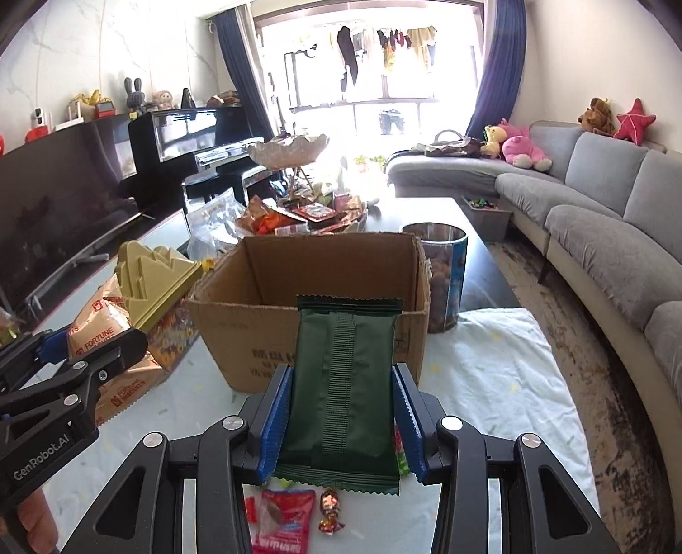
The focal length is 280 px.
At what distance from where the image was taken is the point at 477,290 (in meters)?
0.471

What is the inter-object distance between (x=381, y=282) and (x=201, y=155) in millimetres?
1608

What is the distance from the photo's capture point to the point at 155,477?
0.151ft

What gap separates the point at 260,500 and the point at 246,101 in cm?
293.9

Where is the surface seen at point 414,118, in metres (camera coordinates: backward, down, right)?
(-3.530, -2.351, 1.075)

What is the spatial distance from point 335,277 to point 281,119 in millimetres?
4003

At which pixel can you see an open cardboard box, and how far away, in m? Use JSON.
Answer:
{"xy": [247, 341], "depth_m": 0.256}

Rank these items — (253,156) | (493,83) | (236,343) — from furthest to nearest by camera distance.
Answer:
(493,83) > (253,156) > (236,343)

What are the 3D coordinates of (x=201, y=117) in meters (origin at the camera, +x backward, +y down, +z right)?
(-1.785, -1.313, -1.119)

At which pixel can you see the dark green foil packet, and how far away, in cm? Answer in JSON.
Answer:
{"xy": [344, 391], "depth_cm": 10.9}

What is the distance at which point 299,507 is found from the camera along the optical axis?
184 millimetres

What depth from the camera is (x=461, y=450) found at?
60 mm

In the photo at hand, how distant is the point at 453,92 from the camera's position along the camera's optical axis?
2771 millimetres

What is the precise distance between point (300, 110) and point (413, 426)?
4435 mm

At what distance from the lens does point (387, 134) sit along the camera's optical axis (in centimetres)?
374.9

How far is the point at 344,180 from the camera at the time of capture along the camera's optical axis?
787 millimetres

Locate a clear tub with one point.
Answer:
(446, 273)

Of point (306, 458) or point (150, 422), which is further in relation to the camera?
point (150, 422)

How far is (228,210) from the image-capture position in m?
0.632

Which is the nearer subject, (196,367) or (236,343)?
(236,343)
